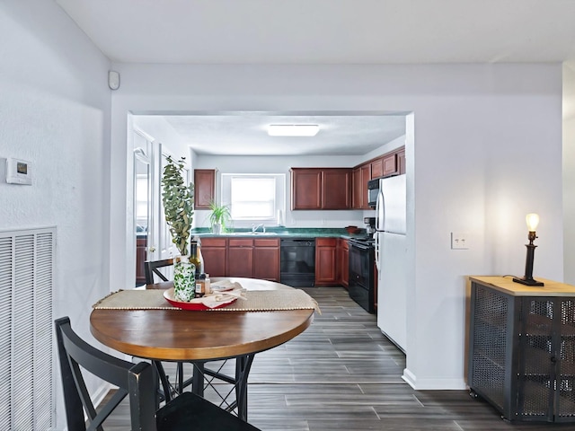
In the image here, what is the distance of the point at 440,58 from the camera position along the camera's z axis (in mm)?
2371

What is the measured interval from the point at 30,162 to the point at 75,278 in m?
0.73

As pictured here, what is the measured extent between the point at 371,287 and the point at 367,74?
261 cm

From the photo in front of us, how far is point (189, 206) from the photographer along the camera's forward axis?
58.0 inches

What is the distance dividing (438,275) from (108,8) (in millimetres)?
2690

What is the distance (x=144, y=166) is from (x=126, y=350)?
253 cm

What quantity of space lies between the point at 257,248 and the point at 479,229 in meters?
3.74

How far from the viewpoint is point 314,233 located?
6129mm

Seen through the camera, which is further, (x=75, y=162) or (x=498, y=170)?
(x=498, y=170)

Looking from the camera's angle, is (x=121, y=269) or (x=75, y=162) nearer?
(x=75, y=162)

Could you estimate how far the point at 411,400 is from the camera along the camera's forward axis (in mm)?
2256

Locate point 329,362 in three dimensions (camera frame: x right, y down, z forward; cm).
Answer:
(35, 124, 279)

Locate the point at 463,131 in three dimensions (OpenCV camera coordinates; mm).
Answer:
(1299, -621, 2449)

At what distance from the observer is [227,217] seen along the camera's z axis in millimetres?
6148

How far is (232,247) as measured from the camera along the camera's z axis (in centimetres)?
558

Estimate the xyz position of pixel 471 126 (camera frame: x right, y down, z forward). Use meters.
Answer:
(1.36, -0.66, 2.45)

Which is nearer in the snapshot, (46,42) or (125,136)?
(46,42)

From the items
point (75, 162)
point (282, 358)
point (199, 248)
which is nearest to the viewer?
point (199, 248)

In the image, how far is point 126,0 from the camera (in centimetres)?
173

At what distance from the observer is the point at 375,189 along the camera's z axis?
4.42m

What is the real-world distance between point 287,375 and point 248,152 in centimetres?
416

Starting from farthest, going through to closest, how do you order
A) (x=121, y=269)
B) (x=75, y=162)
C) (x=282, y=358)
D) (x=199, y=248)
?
(x=282, y=358), (x=121, y=269), (x=75, y=162), (x=199, y=248)

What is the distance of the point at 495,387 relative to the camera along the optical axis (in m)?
2.08
